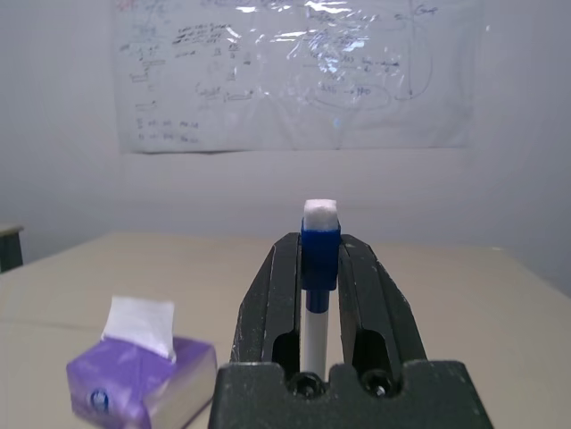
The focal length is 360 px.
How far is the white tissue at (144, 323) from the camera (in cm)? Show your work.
Physical span ≈ 4.8 cm
Opposite edges: (139, 345), (151, 300)
Apparent span = √((151 − 139)² + (345 − 300)²) = 47 px
Depth = focal length × physical span / apparent span = 360 × 4.8 / 47 = 36.8 cm
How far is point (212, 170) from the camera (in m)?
1.472
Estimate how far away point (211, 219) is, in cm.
152.4
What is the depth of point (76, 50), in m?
1.470
